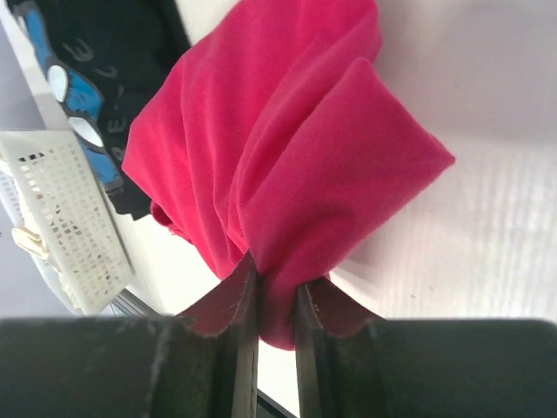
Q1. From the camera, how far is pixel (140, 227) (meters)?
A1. about 0.508 meters

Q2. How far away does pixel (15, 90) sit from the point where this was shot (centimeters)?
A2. about 61.5 centimeters

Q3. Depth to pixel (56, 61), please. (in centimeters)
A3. about 32.6 centimeters

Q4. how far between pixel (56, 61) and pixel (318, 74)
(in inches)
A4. about 12.7 inches

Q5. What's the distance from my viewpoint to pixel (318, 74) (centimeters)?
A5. about 12.4 centimeters

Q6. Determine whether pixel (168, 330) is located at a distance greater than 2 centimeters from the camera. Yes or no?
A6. yes

